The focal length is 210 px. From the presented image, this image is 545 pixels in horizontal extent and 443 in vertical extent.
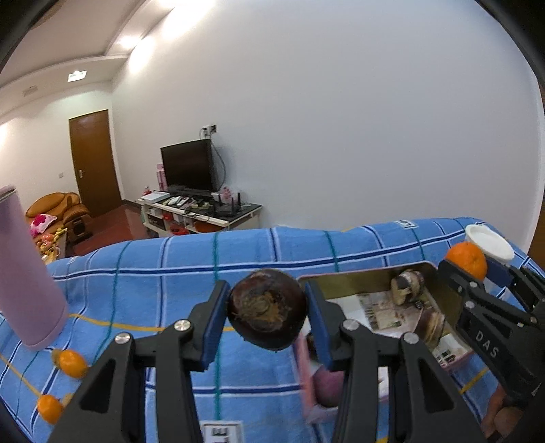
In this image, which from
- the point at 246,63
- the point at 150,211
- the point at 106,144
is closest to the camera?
the point at 246,63

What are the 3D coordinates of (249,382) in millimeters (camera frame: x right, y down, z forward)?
(-16, 140, 158)

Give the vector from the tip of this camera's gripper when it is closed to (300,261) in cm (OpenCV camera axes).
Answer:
(4.4, 0.1, 13.6)

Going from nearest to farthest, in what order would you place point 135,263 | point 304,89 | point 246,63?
1. point 135,263
2. point 304,89
3. point 246,63

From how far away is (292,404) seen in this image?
13.6 cm

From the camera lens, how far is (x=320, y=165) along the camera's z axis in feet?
3.971

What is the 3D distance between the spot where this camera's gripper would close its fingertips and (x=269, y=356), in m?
0.106

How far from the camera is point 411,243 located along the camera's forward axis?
0.271 m

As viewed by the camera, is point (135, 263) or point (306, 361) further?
point (135, 263)

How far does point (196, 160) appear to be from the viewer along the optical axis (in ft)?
5.305

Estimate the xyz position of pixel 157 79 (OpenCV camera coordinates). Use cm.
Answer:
(-129.6, -181.7, 171.1)

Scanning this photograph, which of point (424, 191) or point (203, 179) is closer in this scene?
point (424, 191)

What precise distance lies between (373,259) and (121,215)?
3.882 meters

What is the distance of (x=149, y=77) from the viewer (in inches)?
69.73

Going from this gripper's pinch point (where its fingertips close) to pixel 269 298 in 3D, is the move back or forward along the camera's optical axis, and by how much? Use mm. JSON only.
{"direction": "back", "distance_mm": 31}

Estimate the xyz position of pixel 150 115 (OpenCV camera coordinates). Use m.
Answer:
(-1.474, -1.488, 2.016)

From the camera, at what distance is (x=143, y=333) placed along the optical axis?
203 mm

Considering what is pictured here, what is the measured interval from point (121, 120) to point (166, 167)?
2.099 meters

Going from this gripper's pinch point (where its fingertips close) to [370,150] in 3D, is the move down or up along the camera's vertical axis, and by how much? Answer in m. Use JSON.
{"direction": "up", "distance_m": 0.497}

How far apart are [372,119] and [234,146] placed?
1.021m

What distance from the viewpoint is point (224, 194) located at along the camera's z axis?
1.557m

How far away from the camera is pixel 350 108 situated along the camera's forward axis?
95.8 cm

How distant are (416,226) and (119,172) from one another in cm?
448.4

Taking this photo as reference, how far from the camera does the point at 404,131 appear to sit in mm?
839

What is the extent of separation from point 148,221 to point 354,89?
2415mm

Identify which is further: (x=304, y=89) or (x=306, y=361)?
(x=304, y=89)

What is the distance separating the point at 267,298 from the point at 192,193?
1.840 metres
